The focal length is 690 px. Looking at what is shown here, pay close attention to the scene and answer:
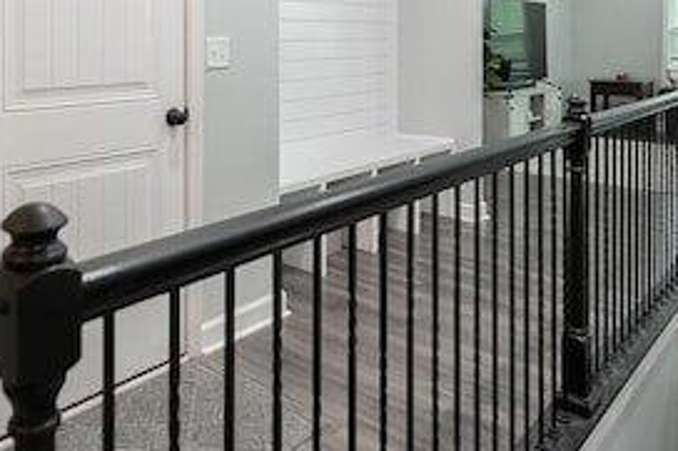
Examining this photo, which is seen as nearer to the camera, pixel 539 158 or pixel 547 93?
pixel 539 158

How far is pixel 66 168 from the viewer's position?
7.29ft

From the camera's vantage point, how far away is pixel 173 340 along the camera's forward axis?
95 cm

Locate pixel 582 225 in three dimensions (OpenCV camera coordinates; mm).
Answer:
(751, -21, 2262)

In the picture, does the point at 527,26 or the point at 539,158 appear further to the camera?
the point at 527,26

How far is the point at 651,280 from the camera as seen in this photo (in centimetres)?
314

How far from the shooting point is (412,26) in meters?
4.74

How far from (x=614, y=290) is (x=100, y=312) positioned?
2336 mm

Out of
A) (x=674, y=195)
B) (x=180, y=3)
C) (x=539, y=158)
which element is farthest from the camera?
(x=674, y=195)

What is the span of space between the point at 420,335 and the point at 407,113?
2179 mm

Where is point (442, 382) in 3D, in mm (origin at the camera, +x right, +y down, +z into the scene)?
(367, 550, 2719)

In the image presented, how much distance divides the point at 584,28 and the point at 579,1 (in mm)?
383

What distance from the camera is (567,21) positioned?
30.7ft

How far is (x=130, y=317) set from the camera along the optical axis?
255 centimetres

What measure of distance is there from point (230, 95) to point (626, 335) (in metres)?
1.78

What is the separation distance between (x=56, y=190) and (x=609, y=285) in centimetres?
199

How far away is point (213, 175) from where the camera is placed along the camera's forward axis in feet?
8.97

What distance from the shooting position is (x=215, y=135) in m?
2.71

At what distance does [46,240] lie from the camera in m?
0.71

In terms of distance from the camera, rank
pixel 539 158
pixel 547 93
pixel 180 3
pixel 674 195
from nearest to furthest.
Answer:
pixel 539 158 → pixel 180 3 → pixel 674 195 → pixel 547 93

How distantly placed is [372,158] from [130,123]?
1.83m

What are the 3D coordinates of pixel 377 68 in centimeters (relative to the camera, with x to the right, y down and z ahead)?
(26, -111, 472)
